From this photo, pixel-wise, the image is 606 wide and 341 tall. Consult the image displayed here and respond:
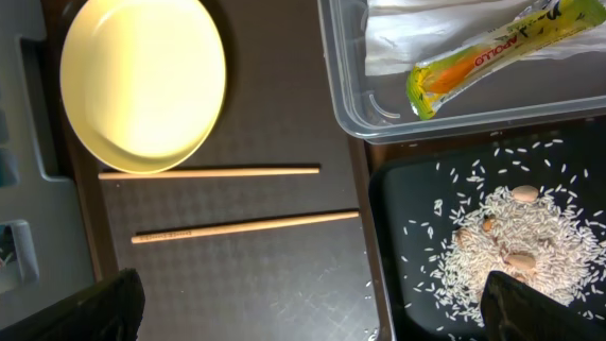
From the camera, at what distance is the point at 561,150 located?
25.9cm

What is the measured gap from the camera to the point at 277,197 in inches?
12.62

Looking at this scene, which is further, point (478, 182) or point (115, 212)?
point (115, 212)

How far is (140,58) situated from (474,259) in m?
0.361

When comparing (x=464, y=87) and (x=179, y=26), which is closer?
(x=464, y=87)

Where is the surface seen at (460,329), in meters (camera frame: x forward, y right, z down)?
(0.284, 0.132, 0.134)

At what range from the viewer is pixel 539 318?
2.80 inches

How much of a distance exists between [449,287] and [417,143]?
0.123 meters

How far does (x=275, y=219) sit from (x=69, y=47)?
0.880 feet

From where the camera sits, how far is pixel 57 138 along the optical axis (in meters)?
0.373

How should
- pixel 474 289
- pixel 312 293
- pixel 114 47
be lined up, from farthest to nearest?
pixel 114 47 → pixel 312 293 → pixel 474 289

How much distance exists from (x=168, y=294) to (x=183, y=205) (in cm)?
9.8

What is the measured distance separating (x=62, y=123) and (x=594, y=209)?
1.641 ft

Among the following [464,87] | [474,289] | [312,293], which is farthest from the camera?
[312,293]

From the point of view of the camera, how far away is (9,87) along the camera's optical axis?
33.1cm

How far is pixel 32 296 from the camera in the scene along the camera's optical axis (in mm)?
319

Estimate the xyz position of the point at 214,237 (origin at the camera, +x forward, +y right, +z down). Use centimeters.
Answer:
(34.0, -8.7, 6.6)

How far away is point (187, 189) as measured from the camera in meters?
0.344

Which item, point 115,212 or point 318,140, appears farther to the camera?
point 115,212

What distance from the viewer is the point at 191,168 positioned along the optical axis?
34.1 cm

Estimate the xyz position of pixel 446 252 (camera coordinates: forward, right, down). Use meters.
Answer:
(0.285, 0.120, 0.069)

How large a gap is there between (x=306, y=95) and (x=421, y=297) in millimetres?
203

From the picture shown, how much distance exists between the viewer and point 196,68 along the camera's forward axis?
0.330 meters
